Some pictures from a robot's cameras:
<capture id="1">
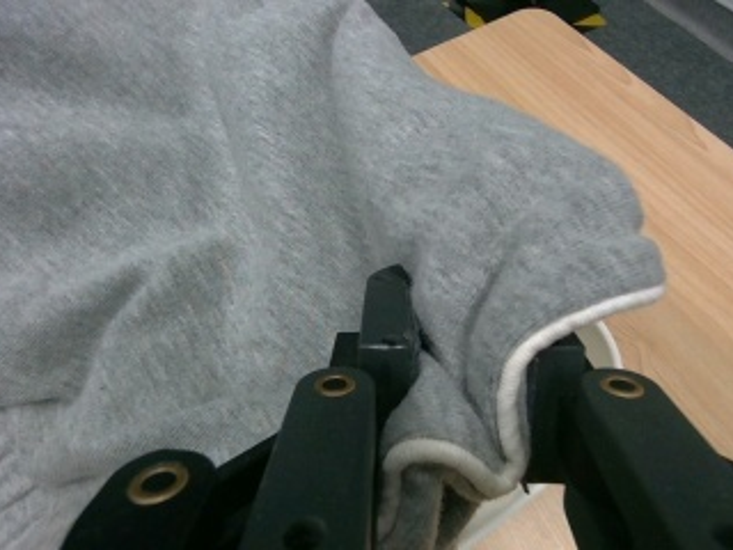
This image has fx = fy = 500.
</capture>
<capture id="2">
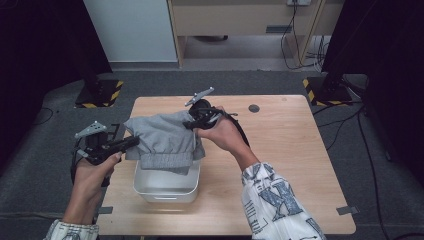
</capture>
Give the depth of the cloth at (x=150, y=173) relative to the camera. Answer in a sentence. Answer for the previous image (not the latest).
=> Its depth is about 152mm.
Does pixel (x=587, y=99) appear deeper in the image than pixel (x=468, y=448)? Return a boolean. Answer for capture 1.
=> true
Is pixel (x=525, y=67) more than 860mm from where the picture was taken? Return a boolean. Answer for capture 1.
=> false
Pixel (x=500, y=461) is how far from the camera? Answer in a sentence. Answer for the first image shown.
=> I'd say 76mm.
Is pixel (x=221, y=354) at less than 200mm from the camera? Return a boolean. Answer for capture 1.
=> true
